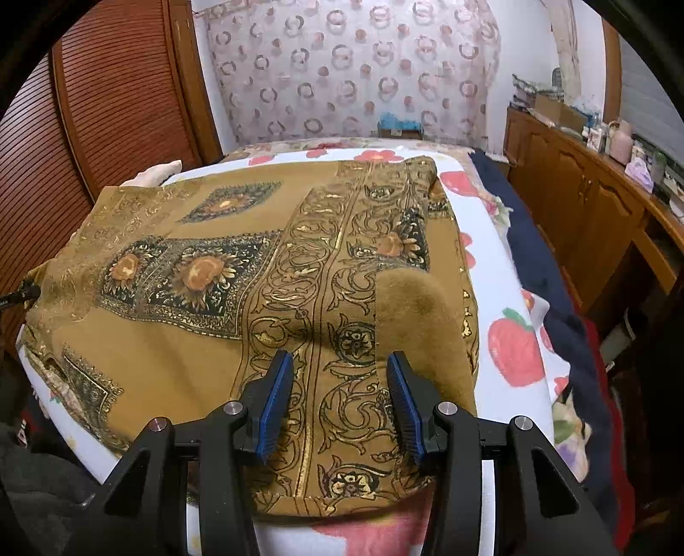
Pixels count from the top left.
In three-dimensional space, how far apart are point (230, 500) and point (525, 119)?
Approx. 202.7 cm
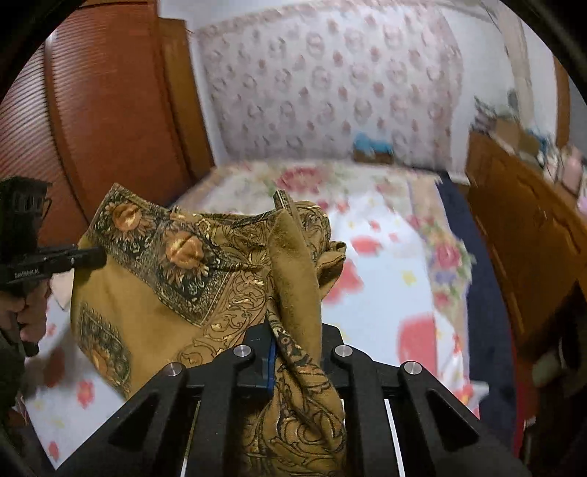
In three-dimensional space, how far apart are point (168, 155) and point (426, 135)?
Approx. 185.9 cm
